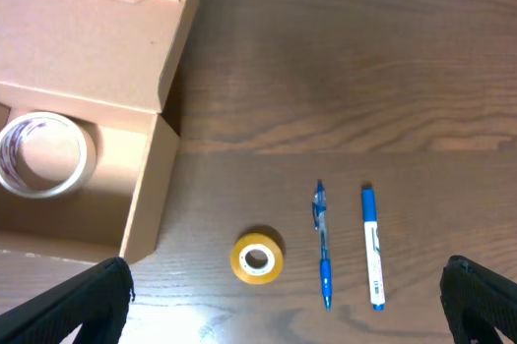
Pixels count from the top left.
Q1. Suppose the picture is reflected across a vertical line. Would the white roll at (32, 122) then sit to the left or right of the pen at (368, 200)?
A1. Right

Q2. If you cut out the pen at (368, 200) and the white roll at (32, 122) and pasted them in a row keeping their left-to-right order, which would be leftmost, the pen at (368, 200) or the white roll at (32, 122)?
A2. The white roll

